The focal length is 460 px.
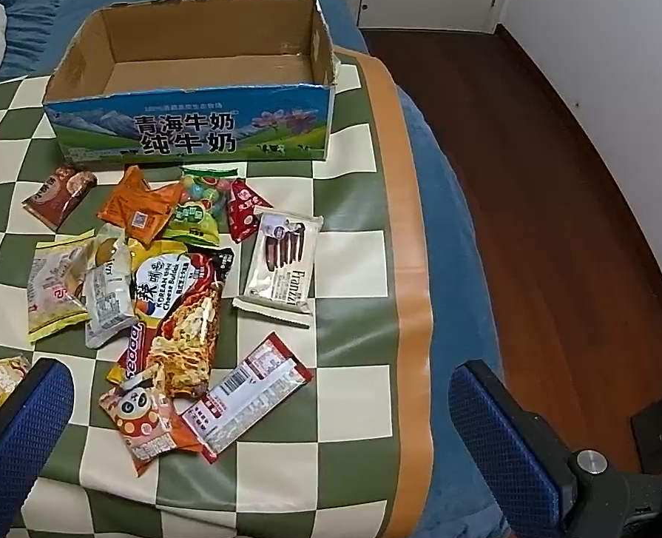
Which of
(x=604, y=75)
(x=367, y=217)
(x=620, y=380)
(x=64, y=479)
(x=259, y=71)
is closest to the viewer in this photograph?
(x=64, y=479)

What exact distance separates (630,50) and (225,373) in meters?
1.877

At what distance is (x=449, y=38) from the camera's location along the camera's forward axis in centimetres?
211.0

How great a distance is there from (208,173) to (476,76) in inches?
73.38

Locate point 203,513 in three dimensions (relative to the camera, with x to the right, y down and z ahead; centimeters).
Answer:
(-11.6, 24.4, 39.3)

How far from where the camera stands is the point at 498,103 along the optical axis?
188.6 centimetres

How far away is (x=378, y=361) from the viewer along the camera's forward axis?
1.516ft

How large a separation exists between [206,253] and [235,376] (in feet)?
0.429

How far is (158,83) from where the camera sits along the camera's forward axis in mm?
602

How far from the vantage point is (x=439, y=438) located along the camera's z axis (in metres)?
0.466

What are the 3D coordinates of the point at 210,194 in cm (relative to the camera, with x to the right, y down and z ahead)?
(-13.1, -8.1, 48.3)

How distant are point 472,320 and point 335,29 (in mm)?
1084

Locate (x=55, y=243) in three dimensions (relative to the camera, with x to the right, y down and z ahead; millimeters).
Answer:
(-322, -26, 468)

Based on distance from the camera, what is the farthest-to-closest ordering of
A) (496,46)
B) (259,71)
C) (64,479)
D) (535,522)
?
(496,46)
(259,71)
(64,479)
(535,522)

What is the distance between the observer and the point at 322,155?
20.93 inches

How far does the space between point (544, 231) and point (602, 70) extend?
78.5 centimetres

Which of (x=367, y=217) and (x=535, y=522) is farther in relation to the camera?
(x=367, y=217)

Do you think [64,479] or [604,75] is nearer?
[64,479]

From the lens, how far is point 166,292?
44.2cm

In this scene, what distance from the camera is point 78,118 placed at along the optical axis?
0.433m

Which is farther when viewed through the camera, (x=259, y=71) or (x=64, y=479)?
(x=259, y=71)

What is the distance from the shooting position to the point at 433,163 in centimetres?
54.8

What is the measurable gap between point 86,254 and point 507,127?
181.2 centimetres
